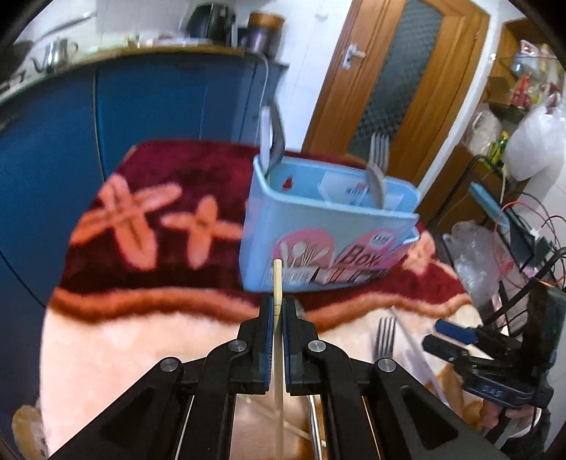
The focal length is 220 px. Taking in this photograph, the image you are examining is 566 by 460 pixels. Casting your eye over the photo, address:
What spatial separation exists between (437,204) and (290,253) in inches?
51.14

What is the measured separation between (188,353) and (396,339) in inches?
8.03

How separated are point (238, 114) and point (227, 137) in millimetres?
142

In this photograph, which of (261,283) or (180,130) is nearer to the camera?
(261,283)

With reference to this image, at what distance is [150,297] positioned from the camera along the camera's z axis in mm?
164

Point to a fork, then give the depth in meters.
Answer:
(379, 148), 0.199 meters

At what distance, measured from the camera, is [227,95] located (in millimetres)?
865

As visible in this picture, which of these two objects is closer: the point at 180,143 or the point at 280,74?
the point at 180,143

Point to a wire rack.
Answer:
(521, 294)

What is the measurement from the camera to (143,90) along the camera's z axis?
0.45m

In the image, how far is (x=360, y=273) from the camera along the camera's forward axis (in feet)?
0.73

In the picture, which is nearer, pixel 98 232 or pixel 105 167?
pixel 98 232

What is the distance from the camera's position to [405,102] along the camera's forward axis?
1.06 m

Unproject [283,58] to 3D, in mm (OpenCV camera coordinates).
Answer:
(5, -1150, 1167)

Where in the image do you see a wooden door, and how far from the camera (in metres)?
(393,87), 1.024 metres

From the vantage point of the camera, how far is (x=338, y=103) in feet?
3.88

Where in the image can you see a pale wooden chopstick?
(277, 282)

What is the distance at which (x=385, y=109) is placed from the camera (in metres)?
1.13

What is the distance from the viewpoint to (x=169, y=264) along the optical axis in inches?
7.77

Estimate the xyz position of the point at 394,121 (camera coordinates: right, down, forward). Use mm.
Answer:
(699, -689, 1161)

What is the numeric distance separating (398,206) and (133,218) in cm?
32.3

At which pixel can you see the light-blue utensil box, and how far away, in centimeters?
(270, 228), 15.4 centimeters

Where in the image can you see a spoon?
(376, 184)
